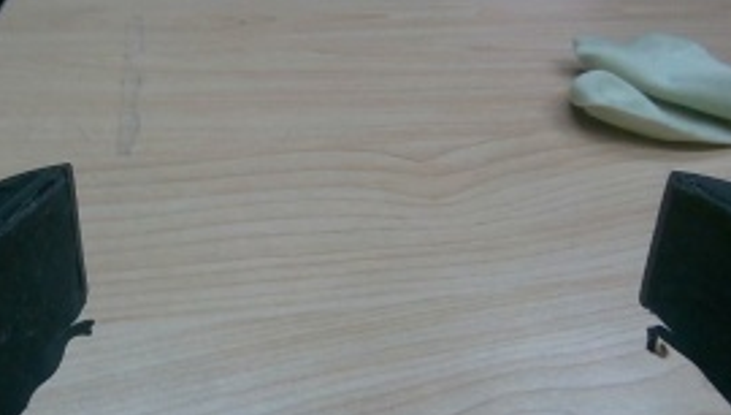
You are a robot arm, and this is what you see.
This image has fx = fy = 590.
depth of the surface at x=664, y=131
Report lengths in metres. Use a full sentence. The z-distance from the camera to the surface at x=664, y=131 is 0.273 m.
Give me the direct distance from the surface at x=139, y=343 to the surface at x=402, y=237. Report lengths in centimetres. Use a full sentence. distance from the surface at x=139, y=343 to the surface at x=402, y=237 is roughly 9.3 cm
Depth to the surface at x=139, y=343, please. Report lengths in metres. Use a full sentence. From the lens, the surface at x=139, y=343 is about 0.158 m away.
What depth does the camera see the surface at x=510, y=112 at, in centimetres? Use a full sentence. The surface at x=510, y=112 appears at a camera distance of 28.7 cm.
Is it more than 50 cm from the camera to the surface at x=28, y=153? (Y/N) N.
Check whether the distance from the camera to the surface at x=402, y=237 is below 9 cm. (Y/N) N.
